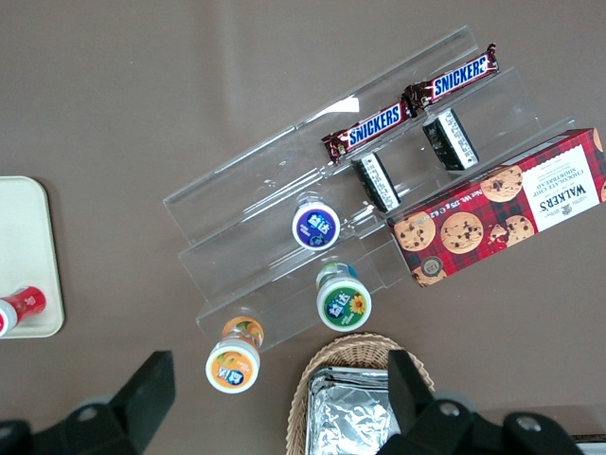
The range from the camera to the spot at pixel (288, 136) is 54.6 centimetres.
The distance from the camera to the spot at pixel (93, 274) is 58.3 centimetres.
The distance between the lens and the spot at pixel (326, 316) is 37.9 centimetres.
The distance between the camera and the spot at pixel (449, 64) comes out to 53.2 centimetres.
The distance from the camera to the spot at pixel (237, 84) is 53.9 centimetres.
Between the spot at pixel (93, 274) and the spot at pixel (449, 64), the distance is 61.2 centimetres.
